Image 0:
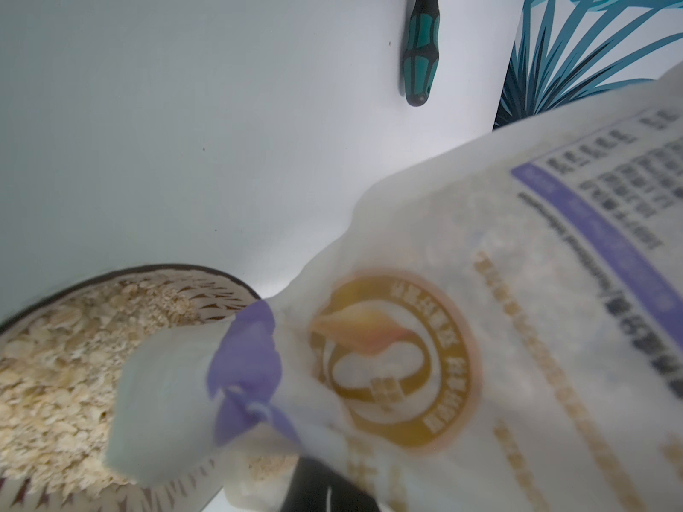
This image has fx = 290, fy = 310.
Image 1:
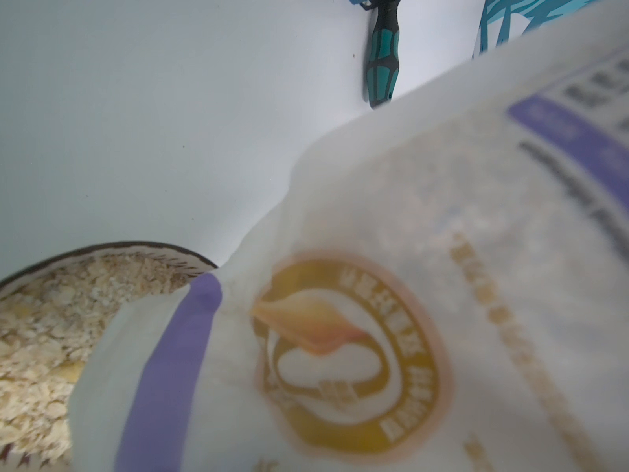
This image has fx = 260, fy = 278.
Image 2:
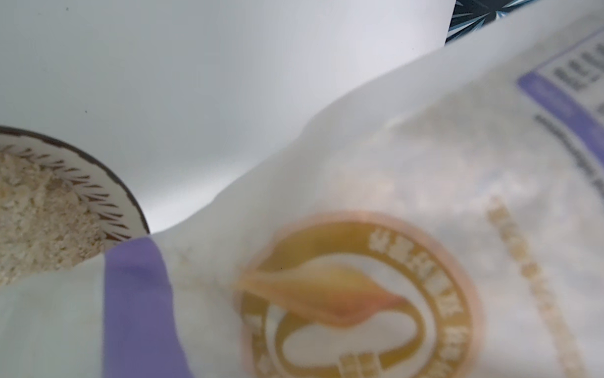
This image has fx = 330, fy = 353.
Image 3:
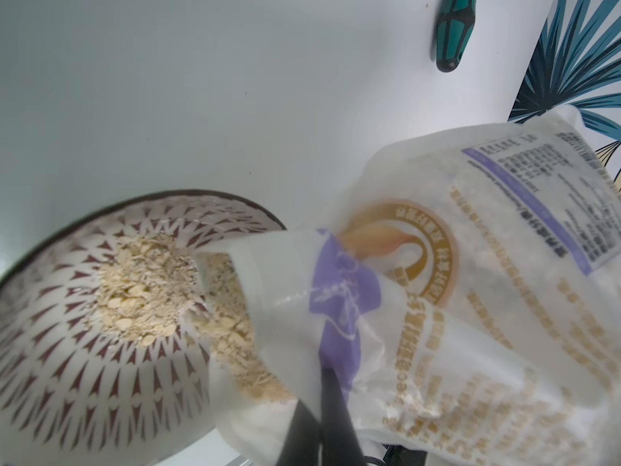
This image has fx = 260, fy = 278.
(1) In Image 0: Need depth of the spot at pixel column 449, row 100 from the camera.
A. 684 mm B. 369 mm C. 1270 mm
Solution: B
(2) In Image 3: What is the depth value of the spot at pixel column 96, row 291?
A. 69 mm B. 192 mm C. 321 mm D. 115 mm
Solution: D
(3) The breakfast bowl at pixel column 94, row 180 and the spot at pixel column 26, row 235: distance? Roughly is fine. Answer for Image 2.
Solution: 27 mm
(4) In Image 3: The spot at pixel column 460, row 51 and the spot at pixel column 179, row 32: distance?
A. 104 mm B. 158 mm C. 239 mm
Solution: C
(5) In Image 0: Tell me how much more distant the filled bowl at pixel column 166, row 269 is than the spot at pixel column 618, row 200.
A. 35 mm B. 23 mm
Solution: A
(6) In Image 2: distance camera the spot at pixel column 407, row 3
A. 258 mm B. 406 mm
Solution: B
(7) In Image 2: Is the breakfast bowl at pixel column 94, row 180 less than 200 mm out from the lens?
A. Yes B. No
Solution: A
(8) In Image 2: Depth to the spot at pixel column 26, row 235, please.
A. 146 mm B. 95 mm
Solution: B
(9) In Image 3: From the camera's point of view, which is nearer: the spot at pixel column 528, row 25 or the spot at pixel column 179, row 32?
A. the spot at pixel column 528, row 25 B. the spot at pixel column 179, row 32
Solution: B
